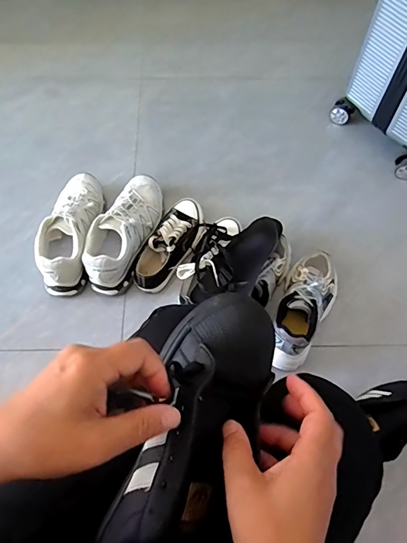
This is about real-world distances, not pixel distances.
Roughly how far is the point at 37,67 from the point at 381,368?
4.760 ft

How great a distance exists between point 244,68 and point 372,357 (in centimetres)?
93.3

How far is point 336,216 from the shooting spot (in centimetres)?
104.7

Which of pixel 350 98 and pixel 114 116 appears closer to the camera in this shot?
pixel 350 98

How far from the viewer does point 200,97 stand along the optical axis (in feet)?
4.043

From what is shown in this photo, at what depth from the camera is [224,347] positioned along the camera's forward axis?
317 millimetres

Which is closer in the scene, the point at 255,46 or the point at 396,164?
the point at 396,164

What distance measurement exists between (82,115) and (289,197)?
0.651 metres

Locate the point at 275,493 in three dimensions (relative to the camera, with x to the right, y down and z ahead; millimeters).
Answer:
(45, 140, 260)

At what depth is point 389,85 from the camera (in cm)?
96.7

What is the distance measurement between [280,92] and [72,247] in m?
0.777

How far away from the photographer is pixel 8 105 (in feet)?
4.251

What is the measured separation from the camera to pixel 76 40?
1.629m

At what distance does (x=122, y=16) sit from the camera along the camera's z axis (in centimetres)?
171.3

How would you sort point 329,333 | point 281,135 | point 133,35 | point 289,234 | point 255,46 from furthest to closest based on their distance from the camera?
1. point 133,35
2. point 255,46
3. point 281,135
4. point 289,234
5. point 329,333

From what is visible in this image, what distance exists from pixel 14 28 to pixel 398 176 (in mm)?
1630

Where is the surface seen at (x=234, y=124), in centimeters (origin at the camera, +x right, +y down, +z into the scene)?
(8.8, -41.9, 117.5)

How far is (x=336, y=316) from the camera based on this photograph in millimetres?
905

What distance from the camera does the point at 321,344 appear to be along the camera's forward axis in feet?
2.833

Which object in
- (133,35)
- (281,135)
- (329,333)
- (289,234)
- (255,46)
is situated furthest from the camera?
(133,35)

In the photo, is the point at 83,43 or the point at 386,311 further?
the point at 83,43

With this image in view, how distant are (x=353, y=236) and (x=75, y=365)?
0.900 metres

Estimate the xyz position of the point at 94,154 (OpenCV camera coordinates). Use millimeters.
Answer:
(-297, -320, 1128)
